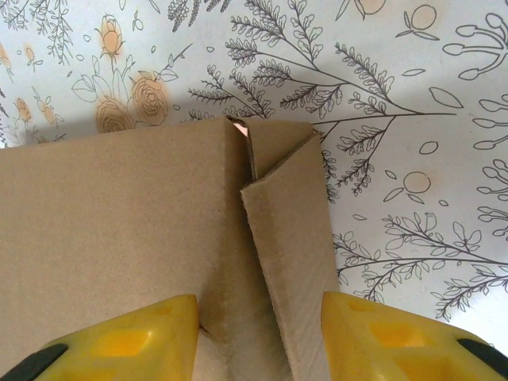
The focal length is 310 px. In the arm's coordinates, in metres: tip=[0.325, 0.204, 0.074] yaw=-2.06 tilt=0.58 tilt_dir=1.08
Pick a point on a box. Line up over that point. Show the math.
Box: pixel (120, 215)
Where the gripper would land: (266, 300)
Gap right in the image ≈ -0.059 m
Gap up in the image ≈ 0.016 m
Image right, in the arm's axes = (cos(yaw), sin(yaw)) = (cos(-2.06), sin(-2.06)) = (-0.470, -0.883)
Image up, in the arm's axes = (-sin(yaw), cos(yaw)) = (0.883, -0.470)
Move = gap right × image right + gap up × image up = -0.059 × (-0.470, -0.883) + 0.016 × (0.883, -0.470) = (0.042, 0.045) m
Goal = tip + move = (0.325, 0.204) + (0.042, 0.045) = (0.367, 0.249) m
Length of the move = √(0.042² + 0.045²) = 0.062 m
Already lined up (within 0.02 m)? 0.062 ≥ 0.02, so no
